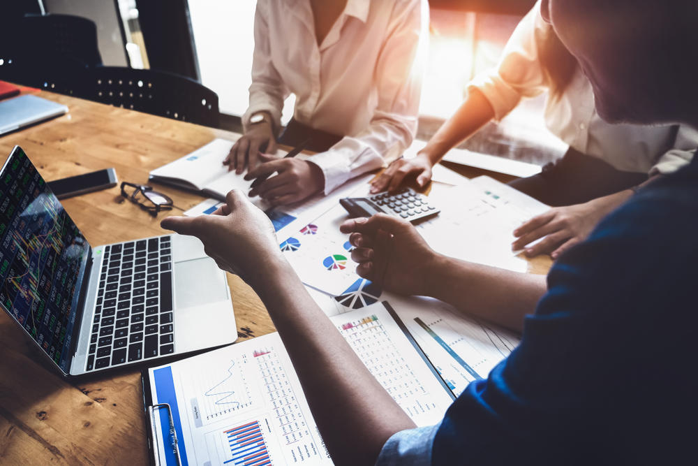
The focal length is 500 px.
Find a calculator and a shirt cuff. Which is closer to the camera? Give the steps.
Calculator: pixel (391, 205), depth ≈ 83.7 cm
Shirt cuff: pixel (496, 93), depth ≈ 111.5 cm
Comparison: 83.7 < 111.5
Closer: calculator
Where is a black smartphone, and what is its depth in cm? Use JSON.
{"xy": [84, 183], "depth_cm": 93.6}
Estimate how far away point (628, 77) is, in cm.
44.7
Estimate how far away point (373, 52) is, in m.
1.126
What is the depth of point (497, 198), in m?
0.869
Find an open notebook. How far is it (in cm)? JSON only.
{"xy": [204, 171], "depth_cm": 95.0}
